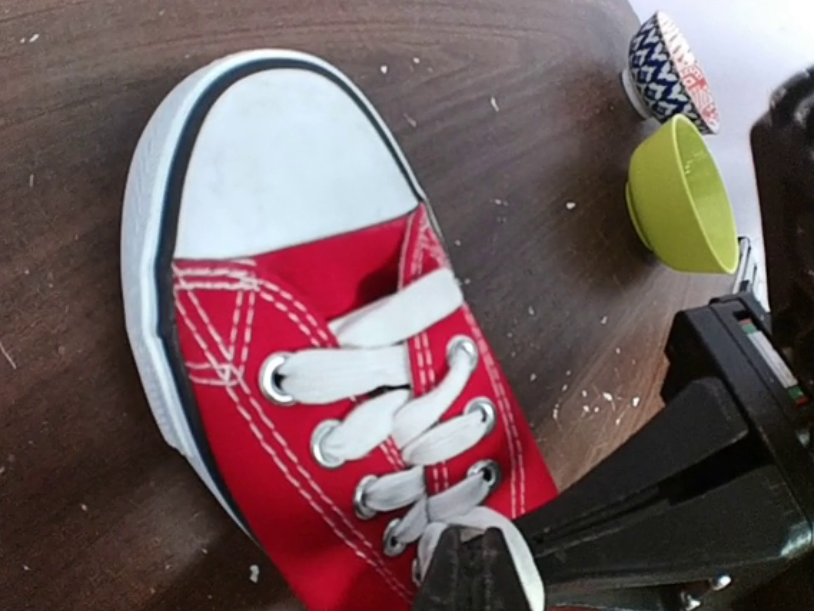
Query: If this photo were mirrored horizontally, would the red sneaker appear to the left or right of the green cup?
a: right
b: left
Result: a
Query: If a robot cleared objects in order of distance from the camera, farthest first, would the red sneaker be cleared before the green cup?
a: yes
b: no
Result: b
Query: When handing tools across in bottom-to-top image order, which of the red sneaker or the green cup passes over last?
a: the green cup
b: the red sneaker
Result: a
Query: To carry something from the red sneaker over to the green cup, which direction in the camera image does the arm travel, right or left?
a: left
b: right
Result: b
